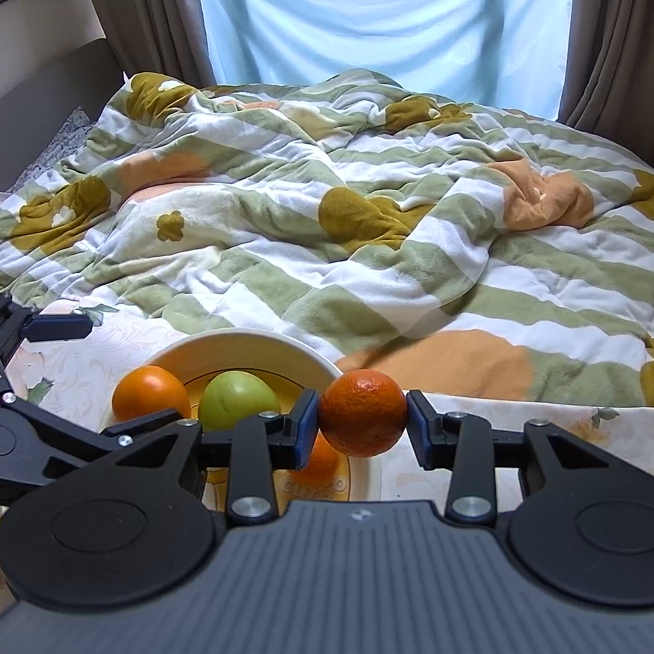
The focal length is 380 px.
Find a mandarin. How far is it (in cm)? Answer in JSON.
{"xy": [361, 409], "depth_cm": 12.2}
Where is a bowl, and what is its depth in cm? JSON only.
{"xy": [283, 361], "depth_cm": 24.9}
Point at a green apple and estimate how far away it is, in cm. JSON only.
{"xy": [235, 396], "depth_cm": 20.4}
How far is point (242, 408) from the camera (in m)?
0.201
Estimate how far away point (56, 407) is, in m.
0.253
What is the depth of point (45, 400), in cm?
25.7
